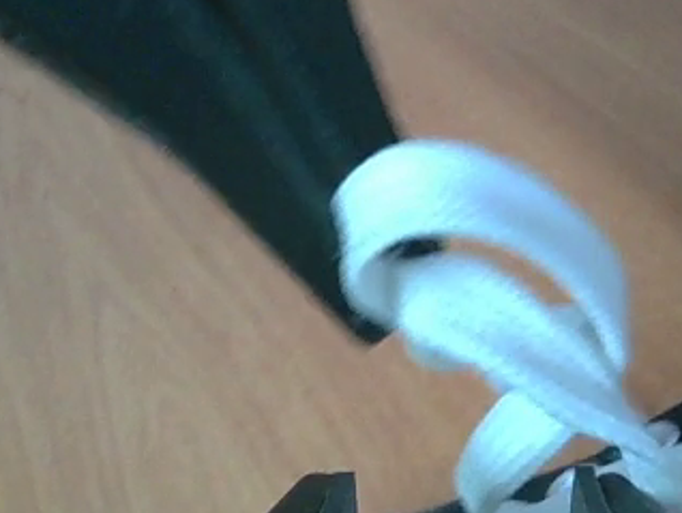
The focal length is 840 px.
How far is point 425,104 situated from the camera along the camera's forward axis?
0.290 meters

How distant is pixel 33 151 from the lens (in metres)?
0.367

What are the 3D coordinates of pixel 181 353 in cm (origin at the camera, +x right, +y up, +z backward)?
(-5.0, -3.0, -27.6)

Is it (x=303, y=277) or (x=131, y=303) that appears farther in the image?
(x=131, y=303)

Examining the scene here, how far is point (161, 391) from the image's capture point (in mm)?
271

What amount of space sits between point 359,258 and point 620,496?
3.4 centimetres

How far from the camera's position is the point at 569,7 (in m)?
0.286

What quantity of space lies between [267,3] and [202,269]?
21.8 centimetres

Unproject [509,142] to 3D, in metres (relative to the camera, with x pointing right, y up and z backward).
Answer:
(0.054, 0.037, -0.266)

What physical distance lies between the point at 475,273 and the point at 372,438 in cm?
15.3

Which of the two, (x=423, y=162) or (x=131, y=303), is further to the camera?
(x=131, y=303)

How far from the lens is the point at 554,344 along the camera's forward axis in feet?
0.280

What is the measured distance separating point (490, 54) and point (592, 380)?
0.727 feet

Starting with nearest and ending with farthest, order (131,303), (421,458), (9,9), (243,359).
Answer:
(9,9) < (421,458) < (243,359) < (131,303)

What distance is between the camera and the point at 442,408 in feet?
0.747

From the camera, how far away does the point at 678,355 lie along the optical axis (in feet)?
0.680

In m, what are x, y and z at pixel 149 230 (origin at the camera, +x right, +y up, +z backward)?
(-0.068, 0.009, -0.313)

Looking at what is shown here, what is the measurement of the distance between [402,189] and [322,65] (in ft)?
0.048

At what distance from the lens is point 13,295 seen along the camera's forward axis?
32.4 cm

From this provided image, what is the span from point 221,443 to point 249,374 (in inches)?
0.85

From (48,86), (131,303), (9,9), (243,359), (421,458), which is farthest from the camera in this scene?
(48,86)

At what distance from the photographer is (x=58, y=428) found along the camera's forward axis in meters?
0.281

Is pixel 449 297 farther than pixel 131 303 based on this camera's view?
No
